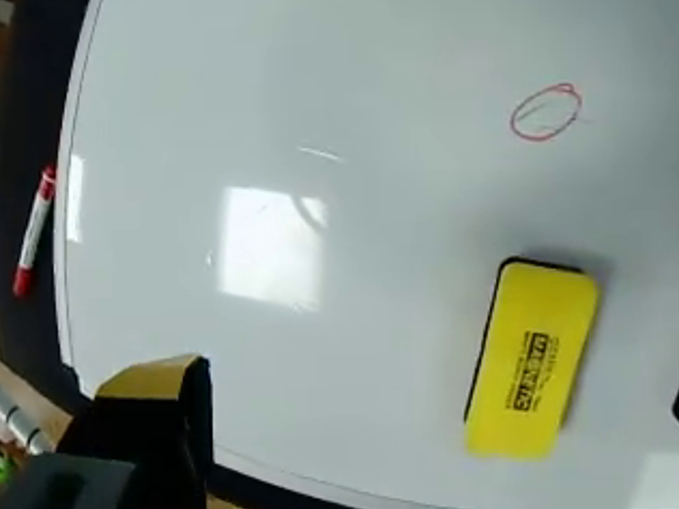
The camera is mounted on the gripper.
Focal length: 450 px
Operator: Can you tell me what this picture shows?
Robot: It shows a glossy whiteboard with a yellow eraser and a small red hand-drawn oval on it, a red and white marker lying beside the board, and a dark object with a yellowish top at the lower left that may be part of a gripper.
Operator: Which is at less depth: the surface at (510, 207) or the surface at (95, 233)?
Robot: surface at (510, 207)
Operator: How far apart are the eraser at (531, 357) and the surface at (353, 222) in real space, point to point? Report lengths in centimetres. Just the number.
Robot: 12.0
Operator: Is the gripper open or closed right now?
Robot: I can't tell for certain, because only part of what looks like the gripper shows at the lower left, though nothing is visibly held in it.
Operator: Looking at this photo, what's the depth of the eraser at (531, 357)? Report lengths in centimetres. Just the number.
Robot: 20.9
Operator: Find the distance between the surface at (645, 314) and the camera. Report lengths in centimetres. Just the number.
Robot: 21.2
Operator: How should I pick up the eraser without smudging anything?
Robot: Grip it by its long sides and lift it straight up off the board before moving it.
